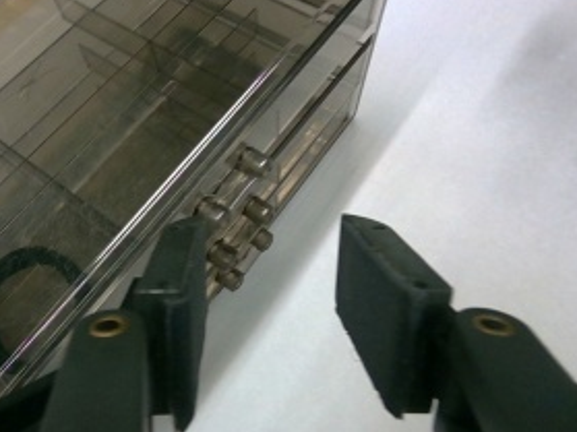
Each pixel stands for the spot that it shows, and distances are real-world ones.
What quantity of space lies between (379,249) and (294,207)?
16.6 centimetres

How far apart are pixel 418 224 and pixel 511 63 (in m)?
0.135

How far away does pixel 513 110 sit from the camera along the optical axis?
0.946 feet

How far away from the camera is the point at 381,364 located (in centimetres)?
8.4

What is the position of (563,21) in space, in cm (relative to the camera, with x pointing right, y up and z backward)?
(18.1, 12.9, -32.0)

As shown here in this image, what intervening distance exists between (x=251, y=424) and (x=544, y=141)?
0.752ft

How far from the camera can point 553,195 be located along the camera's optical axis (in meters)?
0.264

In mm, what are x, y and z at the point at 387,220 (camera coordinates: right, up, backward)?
(53, -2, -254)

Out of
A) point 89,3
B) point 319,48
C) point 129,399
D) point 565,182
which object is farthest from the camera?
point 565,182

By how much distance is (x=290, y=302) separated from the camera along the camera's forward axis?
231 millimetres

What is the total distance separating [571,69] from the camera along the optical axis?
0.303m

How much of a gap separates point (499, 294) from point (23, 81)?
0.258 m

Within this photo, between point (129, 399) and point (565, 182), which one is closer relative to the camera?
point (129, 399)

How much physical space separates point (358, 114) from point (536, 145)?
10.3cm

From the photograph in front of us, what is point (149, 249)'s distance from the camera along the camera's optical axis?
0.135 meters

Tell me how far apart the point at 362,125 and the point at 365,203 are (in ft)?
0.175

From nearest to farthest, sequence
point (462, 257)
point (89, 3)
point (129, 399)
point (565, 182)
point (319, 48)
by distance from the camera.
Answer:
point (129, 399) < point (319, 48) < point (89, 3) < point (462, 257) < point (565, 182)

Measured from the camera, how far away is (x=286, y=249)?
24.4 cm

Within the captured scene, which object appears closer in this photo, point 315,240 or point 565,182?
point 315,240

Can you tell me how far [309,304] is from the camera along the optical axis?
23.2 centimetres

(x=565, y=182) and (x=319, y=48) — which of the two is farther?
(x=565, y=182)

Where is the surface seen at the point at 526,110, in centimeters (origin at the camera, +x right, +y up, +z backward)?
(14.2, 6.4, -28.9)

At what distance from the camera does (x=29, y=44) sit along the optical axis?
0.647 feet
